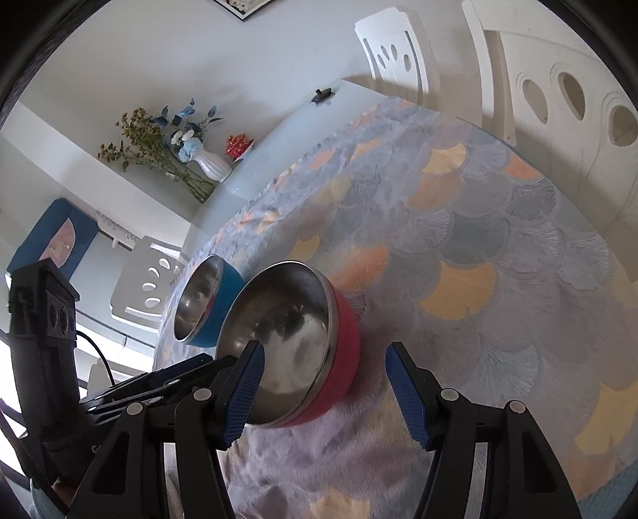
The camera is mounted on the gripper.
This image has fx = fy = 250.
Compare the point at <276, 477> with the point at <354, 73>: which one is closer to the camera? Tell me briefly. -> Should be the point at <276, 477>.
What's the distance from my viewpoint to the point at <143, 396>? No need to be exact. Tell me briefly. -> Roughly 97 millimetres from the viewpoint.
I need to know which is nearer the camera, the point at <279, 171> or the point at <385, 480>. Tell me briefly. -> The point at <385, 480> is closer to the camera.
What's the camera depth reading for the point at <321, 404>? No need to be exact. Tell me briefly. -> Around 130 millimetres.
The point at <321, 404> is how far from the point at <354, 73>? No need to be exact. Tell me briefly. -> It comes to 1004 millimetres.
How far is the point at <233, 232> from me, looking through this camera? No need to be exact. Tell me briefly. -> It's about 471 millimetres away.
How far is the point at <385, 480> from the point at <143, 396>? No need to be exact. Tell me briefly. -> They're about 155 millimetres apart.
